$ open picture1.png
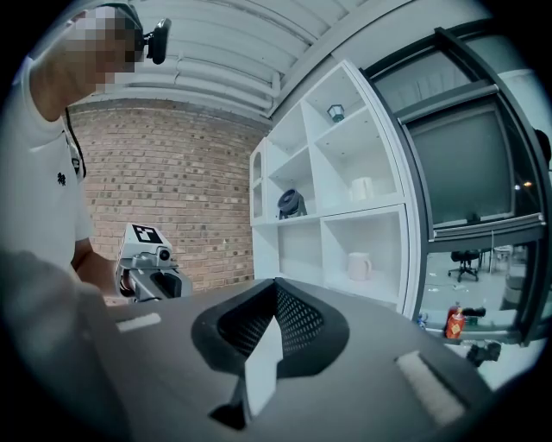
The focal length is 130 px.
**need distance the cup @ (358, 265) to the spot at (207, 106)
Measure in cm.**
185.9

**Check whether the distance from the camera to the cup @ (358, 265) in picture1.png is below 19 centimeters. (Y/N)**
N.

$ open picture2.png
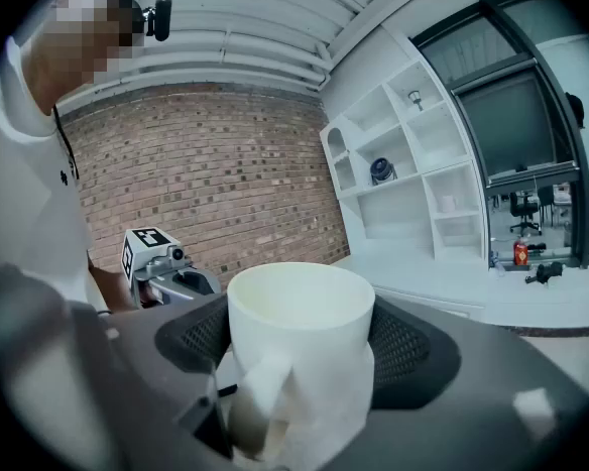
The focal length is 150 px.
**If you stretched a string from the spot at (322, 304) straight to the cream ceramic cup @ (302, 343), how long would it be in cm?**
5.6

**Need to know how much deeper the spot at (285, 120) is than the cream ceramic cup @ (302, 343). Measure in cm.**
115.8

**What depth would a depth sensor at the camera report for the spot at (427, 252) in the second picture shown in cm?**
84.3

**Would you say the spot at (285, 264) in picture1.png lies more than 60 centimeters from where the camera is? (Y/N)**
Y.

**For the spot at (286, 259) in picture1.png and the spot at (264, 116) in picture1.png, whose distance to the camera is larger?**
spot at (264, 116) in picture1.png

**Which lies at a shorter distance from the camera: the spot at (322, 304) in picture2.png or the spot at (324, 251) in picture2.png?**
spot at (322, 304) in picture2.png

